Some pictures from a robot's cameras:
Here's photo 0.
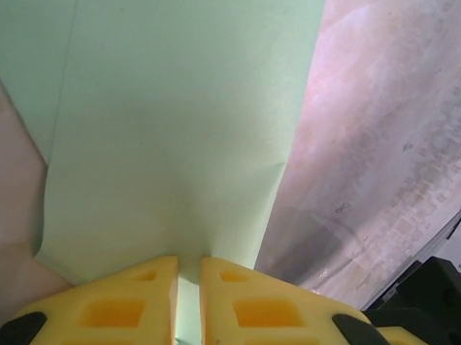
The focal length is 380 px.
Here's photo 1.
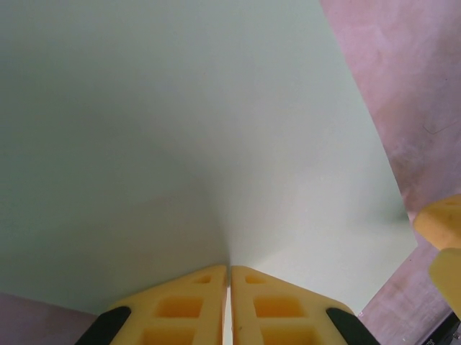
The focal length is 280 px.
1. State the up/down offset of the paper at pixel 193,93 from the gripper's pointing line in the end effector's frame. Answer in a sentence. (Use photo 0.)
Go 48 mm up.
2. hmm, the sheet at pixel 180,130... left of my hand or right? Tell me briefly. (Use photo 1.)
Left, that's it.
